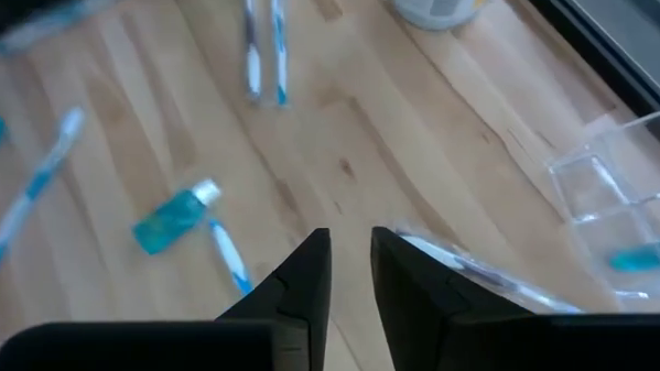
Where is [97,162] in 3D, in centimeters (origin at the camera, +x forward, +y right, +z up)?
(38.5, -25.4, 2.5)

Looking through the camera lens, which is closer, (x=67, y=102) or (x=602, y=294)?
(x=602, y=294)

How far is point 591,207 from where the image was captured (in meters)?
0.34

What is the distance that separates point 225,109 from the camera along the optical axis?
15.48 inches

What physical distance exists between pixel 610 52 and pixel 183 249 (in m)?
0.47

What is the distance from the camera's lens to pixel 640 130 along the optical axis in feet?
1.17

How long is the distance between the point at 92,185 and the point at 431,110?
0.37 meters

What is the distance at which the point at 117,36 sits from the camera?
0.43 meters

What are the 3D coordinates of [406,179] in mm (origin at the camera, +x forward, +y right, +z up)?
(358, 75, 5)

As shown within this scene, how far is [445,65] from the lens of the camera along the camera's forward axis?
391 mm

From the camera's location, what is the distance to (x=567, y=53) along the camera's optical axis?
0.38 m

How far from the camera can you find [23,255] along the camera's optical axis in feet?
1.18

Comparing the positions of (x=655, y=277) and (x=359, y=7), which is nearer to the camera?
(x=655, y=277)

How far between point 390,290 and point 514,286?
0.28 metres

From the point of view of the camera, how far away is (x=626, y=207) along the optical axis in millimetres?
337

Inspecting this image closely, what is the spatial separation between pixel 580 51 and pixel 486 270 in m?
0.26

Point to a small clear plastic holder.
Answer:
(617, 199)

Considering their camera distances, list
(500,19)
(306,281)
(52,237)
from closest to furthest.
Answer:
(306,281) < (52,237) < (500,19)

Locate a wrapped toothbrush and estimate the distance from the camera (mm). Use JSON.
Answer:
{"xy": [484, 272], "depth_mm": 325}
